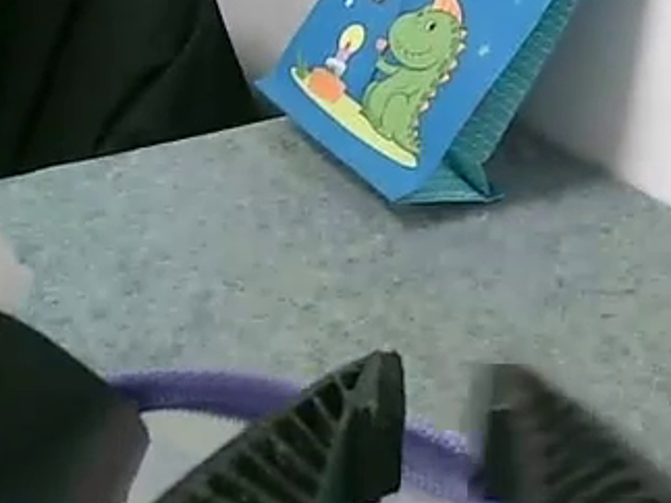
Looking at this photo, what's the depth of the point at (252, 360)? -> 45.4 centimeters.
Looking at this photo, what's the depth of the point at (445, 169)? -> 56.1 centimeters.
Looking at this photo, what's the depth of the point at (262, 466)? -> 10.3 centimeters.
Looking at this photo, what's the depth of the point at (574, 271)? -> 51.6 centimeters.
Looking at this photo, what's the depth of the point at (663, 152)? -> 57.2 centimeters.
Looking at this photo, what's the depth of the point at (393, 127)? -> 58.2 centimeters.
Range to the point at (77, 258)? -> 53.4 centimeters.
